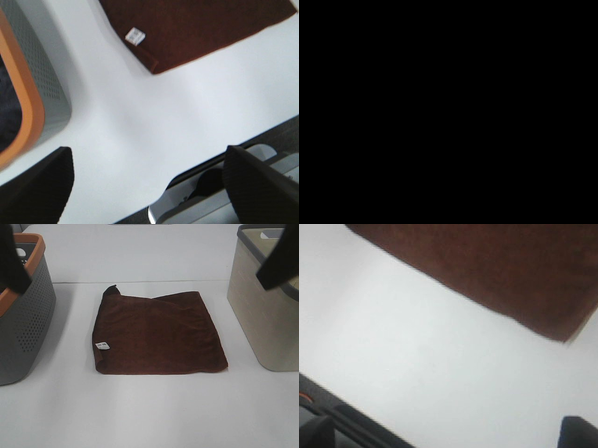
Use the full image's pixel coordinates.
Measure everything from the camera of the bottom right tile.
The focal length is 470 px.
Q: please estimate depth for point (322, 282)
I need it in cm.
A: About 48 cm.
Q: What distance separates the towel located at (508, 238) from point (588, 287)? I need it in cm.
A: About 9 cm, straight-line.
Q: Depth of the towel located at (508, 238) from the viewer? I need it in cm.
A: Roughly 44 cm.
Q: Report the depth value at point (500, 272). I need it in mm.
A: Point (500, 272) sits about 440 mm away.
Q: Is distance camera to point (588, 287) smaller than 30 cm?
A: no
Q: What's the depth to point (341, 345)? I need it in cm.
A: 46 cm from the camera.
